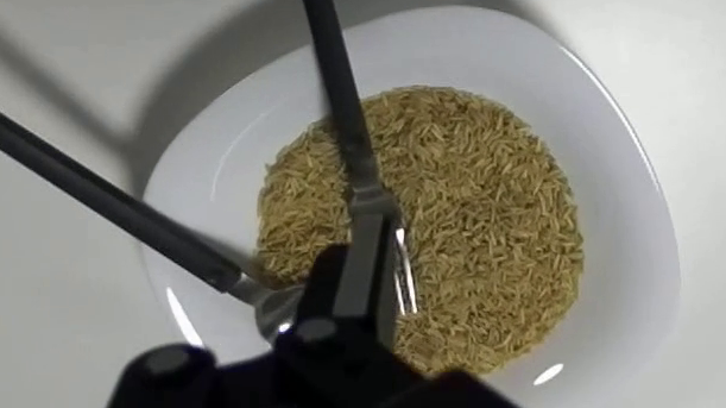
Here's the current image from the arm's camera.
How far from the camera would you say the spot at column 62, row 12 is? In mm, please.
About 341 mm

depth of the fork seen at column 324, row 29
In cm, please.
About 29.1 cm

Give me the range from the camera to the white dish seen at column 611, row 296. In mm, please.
About 364 mm

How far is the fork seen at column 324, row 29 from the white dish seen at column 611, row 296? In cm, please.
About 18.0 cm

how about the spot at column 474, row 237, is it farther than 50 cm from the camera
No

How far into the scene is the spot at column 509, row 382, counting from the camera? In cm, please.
About 38.9 cm

